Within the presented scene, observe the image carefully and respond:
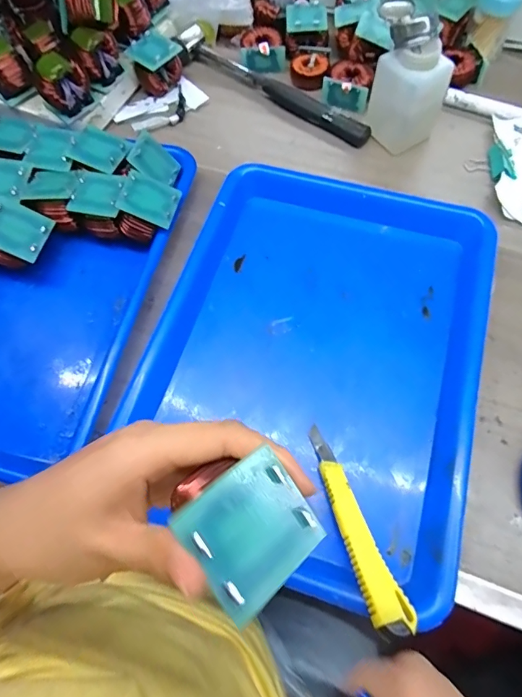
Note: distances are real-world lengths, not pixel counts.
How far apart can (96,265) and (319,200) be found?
21.8 cm

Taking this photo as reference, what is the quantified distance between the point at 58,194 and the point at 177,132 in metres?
0.166

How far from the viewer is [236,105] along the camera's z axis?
48.5 centimetres

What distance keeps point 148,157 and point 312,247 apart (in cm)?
17.3

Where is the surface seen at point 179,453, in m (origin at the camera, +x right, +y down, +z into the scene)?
(-0.032, 0.041, 0.173)

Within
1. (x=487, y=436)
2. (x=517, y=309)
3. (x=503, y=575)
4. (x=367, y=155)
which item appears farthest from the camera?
(x=367, y=155)

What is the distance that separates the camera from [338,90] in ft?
1.543

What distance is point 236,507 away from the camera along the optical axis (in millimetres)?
161

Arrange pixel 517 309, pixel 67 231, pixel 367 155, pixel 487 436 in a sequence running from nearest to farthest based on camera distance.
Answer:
pixel 487 436, pixel 517 309, pixel 67 231, pixel 367 155

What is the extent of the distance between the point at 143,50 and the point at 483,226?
1.365 feet

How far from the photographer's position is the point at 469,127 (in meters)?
0.459

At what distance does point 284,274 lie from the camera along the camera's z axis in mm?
400

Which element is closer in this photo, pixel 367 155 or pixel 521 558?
pixel 521 558

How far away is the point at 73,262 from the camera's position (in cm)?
41.0

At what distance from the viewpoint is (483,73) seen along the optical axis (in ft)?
1.571

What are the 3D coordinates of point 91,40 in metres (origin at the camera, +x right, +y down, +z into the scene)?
(-0.173, -0.316, 0.441)

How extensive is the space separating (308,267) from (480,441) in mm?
204

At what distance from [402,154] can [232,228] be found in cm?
20.9

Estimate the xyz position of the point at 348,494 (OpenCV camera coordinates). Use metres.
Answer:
(0.061, 0.101, 0.302)

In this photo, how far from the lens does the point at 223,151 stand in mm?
470

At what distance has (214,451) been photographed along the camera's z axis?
0.577ft

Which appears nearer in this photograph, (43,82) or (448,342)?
(448,342)

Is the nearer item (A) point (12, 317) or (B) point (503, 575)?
(B) point (503, 575)
